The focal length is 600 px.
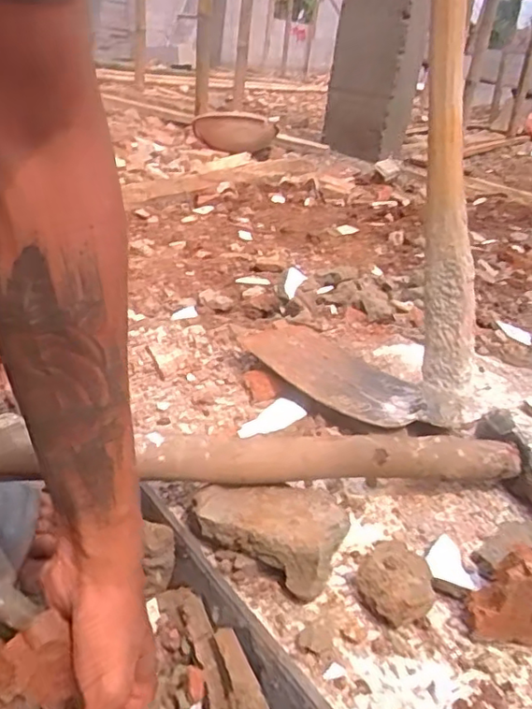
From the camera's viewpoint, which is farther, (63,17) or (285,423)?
(285,423)

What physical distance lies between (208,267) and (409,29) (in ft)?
6.059

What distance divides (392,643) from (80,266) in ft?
1.092

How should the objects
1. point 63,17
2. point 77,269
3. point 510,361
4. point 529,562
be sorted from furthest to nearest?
point 510,361 > point 529,562 > point 77,269 > point 63,17

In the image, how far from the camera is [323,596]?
1.551 feet

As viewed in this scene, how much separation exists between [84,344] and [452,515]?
39.2 centimetres

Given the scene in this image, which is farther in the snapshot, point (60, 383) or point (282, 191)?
point (282, 191)

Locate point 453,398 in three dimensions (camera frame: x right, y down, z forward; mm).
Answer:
(195, 43, 639)

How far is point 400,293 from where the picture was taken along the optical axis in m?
1.114

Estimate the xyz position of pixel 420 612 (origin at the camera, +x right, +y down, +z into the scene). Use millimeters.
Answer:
(109, 178, 456)

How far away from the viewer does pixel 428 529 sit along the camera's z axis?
0.550 metres

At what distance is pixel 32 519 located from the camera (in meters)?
0.570

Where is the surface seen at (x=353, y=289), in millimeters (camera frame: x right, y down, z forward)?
(159, -121, 1082)

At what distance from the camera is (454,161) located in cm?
61.4

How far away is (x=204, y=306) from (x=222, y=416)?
41.6cm

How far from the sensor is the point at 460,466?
22.07 inches

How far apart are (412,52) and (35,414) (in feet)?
8.410

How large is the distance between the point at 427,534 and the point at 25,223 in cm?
42.0

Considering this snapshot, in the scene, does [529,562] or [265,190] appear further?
[265,190]

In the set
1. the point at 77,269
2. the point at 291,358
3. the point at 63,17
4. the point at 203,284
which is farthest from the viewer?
the point at 203,284

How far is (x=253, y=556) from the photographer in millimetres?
472

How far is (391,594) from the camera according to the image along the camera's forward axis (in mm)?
448

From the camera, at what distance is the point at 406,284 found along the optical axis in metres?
1.124
